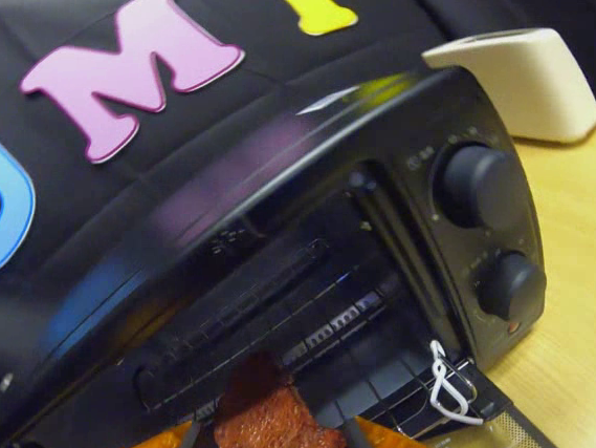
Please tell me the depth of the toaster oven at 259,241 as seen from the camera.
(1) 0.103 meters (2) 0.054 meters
(1) 0.103 meters
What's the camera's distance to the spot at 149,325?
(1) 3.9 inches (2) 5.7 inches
(1) 3.9 inches
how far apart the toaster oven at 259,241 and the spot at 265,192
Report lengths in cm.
1.7 centimeters
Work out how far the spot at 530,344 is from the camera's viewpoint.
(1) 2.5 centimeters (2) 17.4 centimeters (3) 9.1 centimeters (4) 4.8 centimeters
(2) 17.4 centimeters
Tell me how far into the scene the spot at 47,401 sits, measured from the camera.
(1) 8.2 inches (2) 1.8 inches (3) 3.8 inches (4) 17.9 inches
(3) 3.8 inches
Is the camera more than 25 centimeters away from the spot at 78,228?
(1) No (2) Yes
(2) Yes
